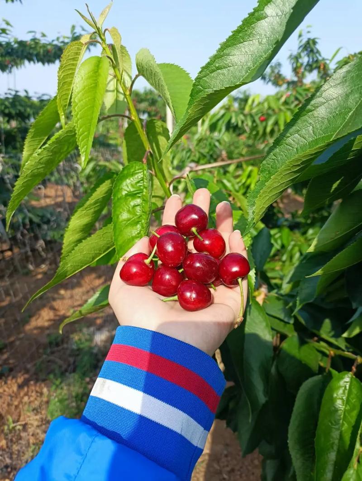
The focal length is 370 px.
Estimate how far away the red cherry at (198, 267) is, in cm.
25.8
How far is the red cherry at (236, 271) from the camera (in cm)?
25.3
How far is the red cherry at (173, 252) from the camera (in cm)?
25.9
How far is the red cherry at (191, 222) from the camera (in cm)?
26.6
